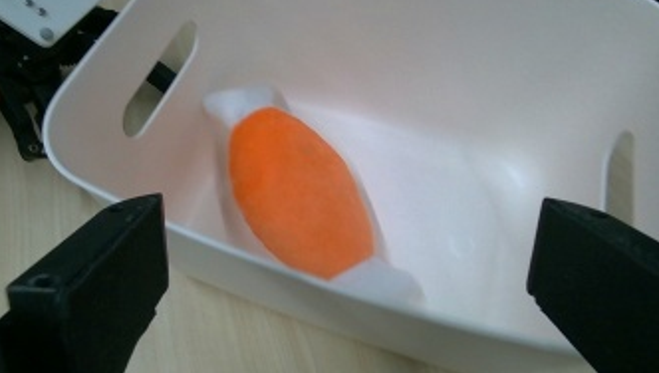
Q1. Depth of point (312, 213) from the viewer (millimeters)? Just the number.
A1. 266

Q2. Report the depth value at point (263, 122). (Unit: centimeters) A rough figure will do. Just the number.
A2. 29

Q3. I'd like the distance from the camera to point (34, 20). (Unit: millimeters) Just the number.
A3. 228

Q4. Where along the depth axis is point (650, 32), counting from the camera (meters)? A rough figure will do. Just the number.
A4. 0.22

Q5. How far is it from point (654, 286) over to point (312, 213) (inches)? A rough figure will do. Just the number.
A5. 8

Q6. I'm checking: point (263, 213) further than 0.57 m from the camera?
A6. no

